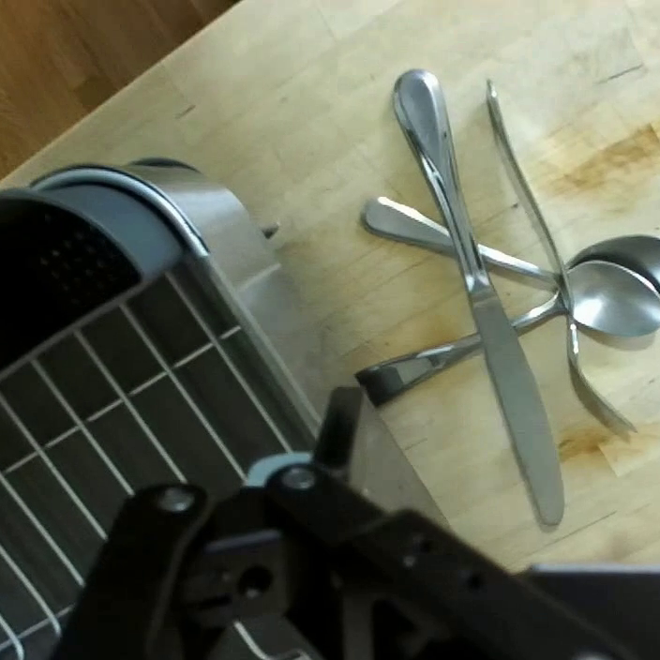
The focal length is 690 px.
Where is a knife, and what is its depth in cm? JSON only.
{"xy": [418, 99], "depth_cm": 35.2}
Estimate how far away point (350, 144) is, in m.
0.364
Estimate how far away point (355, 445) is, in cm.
13.5
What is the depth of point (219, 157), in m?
0.373
